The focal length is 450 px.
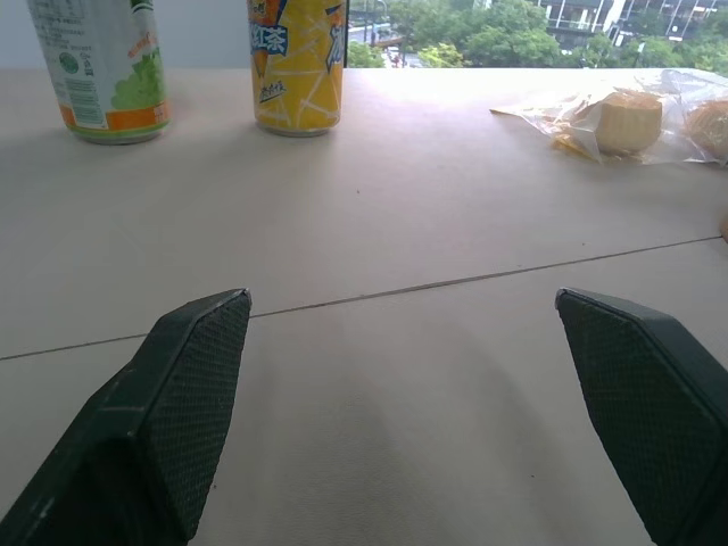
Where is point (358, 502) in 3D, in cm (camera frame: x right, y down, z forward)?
(-0.2, 5.8, 11.4)

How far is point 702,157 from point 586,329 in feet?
1.241

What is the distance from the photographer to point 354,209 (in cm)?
25.1

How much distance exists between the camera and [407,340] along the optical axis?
0.165 m

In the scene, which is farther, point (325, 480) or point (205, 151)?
point (205, 151)

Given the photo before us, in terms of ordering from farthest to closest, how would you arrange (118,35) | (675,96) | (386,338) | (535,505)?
1. (675,96)
2. (118,35)
3. (386,338)
4. (535,505)

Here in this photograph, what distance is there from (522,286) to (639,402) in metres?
0.134

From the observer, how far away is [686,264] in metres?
0.230

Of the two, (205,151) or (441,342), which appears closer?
(441,342)

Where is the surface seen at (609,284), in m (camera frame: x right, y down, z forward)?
(0.113, 0.004, 0.207)

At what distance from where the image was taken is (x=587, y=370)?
89mm

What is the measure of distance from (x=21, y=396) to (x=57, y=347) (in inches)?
0.80

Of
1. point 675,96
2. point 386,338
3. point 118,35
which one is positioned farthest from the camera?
point 675,96

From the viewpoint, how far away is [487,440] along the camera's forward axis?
5.15 inches

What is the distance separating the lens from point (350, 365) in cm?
15.1

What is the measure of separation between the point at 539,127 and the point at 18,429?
1.367 feet

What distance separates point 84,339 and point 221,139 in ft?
0.696

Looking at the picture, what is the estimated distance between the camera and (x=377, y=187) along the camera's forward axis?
0.279 m

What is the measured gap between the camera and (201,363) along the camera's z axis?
0.244ft

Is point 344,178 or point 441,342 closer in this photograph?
point 441,342

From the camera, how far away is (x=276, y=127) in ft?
1.098

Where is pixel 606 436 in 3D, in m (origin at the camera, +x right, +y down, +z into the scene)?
(0.044, 0.029, 0.080)
